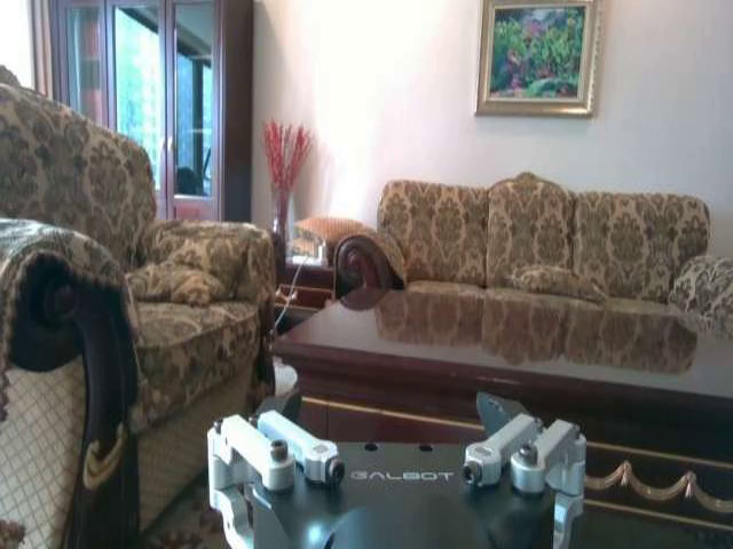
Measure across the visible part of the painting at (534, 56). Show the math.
True size ≈ 78.9 cm
Edges: (480, 55), (597, 58)
Apparent size = √((597 - 480)² + (58 - 55)²) = 117 px
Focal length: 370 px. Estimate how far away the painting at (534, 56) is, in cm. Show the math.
Depth = focal length · true size / apparent size = 370 · 78.9 / 117 = 249.5 cm
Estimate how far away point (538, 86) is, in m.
2.655
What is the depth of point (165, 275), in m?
1.388
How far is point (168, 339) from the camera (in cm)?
103.9
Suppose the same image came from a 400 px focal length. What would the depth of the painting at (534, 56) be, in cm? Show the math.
Depth = focal length · true size / apparent size = 400 · 78.9 / 117 = 269.7 cm
